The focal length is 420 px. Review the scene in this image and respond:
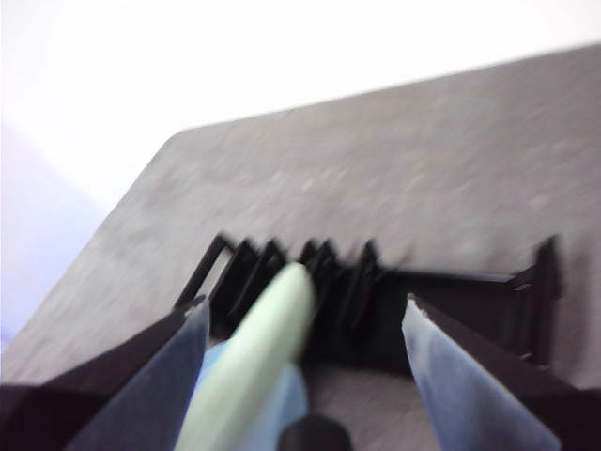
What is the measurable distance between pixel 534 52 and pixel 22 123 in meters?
1.298

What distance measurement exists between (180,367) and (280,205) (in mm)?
583

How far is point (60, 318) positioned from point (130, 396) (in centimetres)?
80.5

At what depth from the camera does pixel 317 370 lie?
46.2 centimetres

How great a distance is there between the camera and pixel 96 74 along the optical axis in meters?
0.989

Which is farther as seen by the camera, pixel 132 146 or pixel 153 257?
pixel 132 146

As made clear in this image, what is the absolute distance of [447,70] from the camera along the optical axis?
2.288 ft

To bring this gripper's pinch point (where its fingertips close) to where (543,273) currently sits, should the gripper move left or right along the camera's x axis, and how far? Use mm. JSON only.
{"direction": "right", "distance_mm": 187}

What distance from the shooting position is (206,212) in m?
0.770

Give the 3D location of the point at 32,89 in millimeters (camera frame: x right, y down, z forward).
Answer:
(-725, -354, 1116)

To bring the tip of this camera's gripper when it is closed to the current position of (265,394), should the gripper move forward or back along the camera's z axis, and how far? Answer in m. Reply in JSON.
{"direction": "forward", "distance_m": 0.151}

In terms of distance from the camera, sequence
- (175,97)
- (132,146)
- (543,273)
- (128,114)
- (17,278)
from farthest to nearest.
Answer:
(17,278) → (132,146) → (128,114) → (175,97) → (543,273)

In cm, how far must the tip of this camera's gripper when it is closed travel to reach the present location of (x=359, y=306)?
33.3

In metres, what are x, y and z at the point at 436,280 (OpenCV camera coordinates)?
(0.136, 0.060, 0.450)

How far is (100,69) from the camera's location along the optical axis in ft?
3.195

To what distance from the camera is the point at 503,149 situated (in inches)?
21.30

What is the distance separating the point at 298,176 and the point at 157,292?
0.978 feet

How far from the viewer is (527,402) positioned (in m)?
0.073

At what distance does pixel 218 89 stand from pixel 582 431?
36.77 inches

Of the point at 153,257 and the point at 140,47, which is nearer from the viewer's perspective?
the point at 153,257

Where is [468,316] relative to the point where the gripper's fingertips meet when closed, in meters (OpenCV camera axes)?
(0.158, 0.065, 0.286)

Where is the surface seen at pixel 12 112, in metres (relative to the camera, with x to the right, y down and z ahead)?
(-0.860, -0.327, 1.234)

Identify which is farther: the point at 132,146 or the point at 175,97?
the point at 132,146

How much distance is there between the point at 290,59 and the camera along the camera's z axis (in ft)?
2.574

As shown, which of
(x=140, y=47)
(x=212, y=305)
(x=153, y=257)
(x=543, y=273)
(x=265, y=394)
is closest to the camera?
(x=265, y=394)

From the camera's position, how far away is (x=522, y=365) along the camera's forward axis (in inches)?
3.54

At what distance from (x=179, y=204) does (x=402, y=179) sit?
45.2 centimetres
